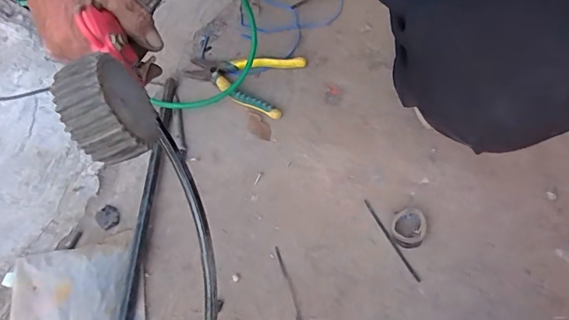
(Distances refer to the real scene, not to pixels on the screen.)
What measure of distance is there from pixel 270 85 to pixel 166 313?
0.337 m

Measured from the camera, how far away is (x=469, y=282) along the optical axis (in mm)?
459

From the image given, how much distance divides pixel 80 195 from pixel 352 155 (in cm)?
36.9

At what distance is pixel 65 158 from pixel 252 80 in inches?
10.93

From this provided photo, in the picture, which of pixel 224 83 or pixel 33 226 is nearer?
pixel 33 226

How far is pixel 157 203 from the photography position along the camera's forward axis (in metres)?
0.596

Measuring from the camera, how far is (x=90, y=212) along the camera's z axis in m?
0.621

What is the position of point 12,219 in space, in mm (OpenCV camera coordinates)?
(-340, 74, 602)

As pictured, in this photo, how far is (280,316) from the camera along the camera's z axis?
489mm

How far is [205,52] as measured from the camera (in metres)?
0.759

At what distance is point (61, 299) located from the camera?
545 millimetres

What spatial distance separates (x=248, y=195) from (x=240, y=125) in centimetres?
12.5

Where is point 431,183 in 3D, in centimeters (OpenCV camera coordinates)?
(18.1, 2.9, 53.3)

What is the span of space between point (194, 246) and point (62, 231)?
18.1 centimetres

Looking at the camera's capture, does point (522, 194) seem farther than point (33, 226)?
No

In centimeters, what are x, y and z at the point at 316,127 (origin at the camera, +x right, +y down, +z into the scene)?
(4.6, -4.6, 62.1)

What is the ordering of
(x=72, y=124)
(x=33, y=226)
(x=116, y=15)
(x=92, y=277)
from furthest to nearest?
1. (x=33, y=226)
2. (x=92, y=277)
3. (x=116, y=15)
4. (x=72, y=124)

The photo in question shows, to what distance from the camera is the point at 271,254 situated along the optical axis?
53.2 cm

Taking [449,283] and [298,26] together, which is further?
[298,26]

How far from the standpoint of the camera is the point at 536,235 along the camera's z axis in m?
0.473

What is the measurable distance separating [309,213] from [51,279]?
12.26 inches

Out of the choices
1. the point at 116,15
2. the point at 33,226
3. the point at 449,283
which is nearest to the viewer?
the point at 116,15

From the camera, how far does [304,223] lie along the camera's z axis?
21.39 inches
